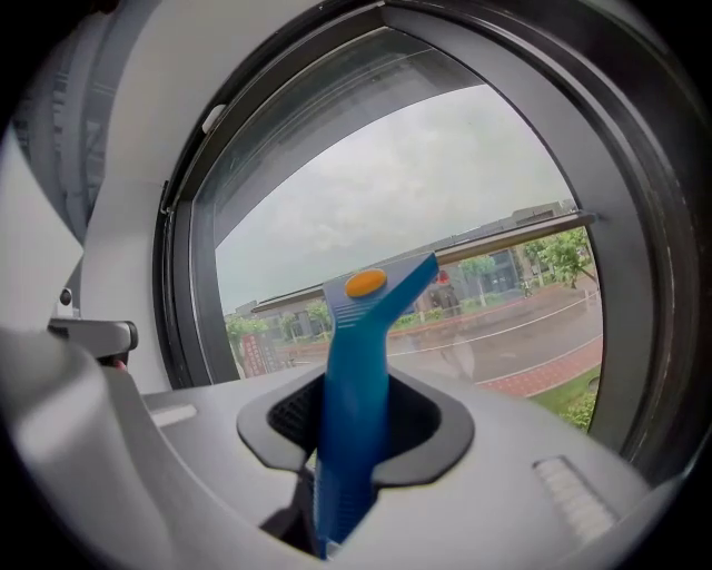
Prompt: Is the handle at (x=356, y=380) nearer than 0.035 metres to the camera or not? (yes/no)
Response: no

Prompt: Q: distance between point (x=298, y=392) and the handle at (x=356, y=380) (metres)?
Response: 0.027 metres

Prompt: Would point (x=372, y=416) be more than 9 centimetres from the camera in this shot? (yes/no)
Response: no

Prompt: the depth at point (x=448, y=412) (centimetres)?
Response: 4.7 centimetres

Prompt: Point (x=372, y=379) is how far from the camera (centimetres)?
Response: 7.3 centimetres

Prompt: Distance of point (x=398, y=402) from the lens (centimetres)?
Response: 7.0 centimetres

